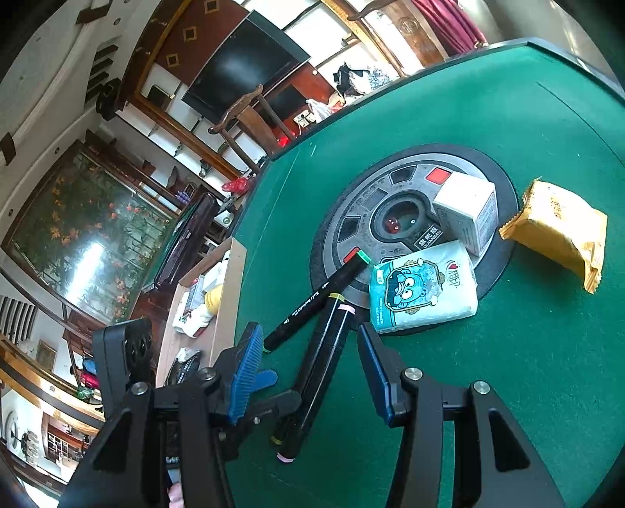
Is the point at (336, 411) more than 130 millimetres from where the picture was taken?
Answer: yes
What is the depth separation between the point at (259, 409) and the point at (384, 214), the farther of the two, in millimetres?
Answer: 88 millimetres
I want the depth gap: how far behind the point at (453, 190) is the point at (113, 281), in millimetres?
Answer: 2104 millimetres
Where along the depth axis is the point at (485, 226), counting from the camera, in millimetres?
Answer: 131 millimetres
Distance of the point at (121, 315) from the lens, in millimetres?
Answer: 2224 millimetres
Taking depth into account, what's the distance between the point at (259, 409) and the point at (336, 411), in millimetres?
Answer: 60 millimetres
